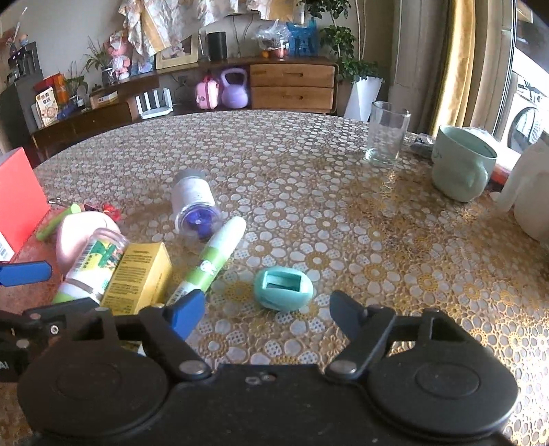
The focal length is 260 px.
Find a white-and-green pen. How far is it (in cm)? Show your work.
Position in the image: (220, 248)
Edges: (200, 258), (219, 271)
Apparent size = √((219 − 200)² + (271 − 258)²) = 23 px
True size ≈ 1.7 cm
Depth = focal length × true size ÷ apparent size = 260 × 1.7 ÷ 23 = 19.2 cm
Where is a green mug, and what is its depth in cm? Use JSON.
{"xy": [464, 161], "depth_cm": 21.4}
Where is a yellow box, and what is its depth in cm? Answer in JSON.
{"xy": [140, 279], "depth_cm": 15.5}
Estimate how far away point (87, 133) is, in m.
1.492
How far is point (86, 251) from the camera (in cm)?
15.6
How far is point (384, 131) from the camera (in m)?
0.281
